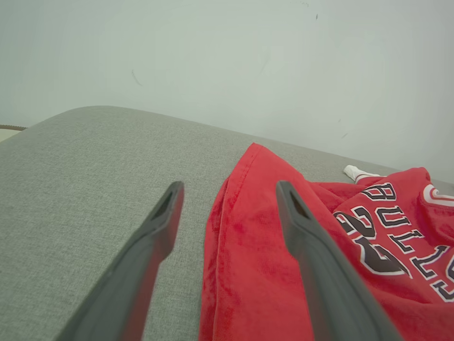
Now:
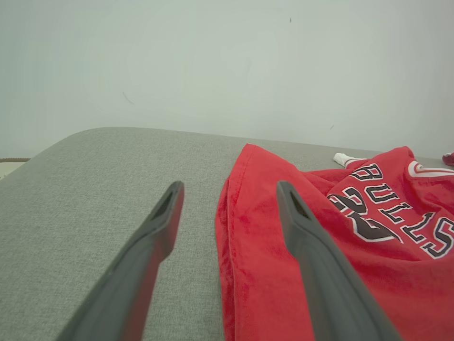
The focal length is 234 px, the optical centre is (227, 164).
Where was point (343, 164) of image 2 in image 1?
[354, 178]
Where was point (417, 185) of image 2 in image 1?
[432, 213]
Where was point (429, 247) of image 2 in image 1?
[440, 286]
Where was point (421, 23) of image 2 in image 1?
out of view
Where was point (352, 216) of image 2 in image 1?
[360, 241]
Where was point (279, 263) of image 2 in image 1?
[271, 286]
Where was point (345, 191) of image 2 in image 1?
[354, 210]
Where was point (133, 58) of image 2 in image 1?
[146, 36]
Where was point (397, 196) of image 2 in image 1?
[409, 221]
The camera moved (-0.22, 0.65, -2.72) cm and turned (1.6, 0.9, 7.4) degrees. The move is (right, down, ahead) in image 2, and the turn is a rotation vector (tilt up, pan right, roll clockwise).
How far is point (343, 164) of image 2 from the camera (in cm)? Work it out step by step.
In image 1: (354, 178)
Lens distortion: small
Without the rotation = (354, 178) rotated by (-1.6, -0.9, -7.4) degrees = (351, 168)
Disparity in x = 351 − 343 = 8 px, too small to triangulate
Depth ≈ 37.9 cm
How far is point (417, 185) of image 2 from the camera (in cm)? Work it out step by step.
In image 1: (432, 213)
Lens distortion: too large to triangulate
Depth ≈ 30.5 cm
